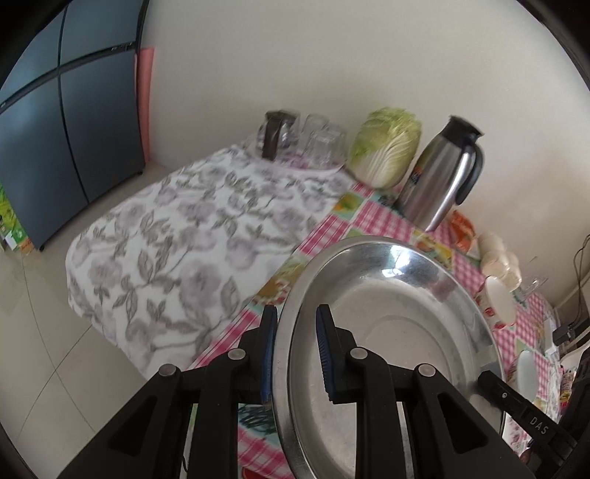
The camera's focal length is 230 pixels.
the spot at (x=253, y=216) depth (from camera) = 382 mm
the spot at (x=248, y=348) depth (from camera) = 82 mm
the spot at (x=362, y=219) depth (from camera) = 435 mm
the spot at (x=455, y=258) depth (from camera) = 424 mm
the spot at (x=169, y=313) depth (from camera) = 245 mm
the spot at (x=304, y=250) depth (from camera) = 356 mm
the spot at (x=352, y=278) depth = 167 mm
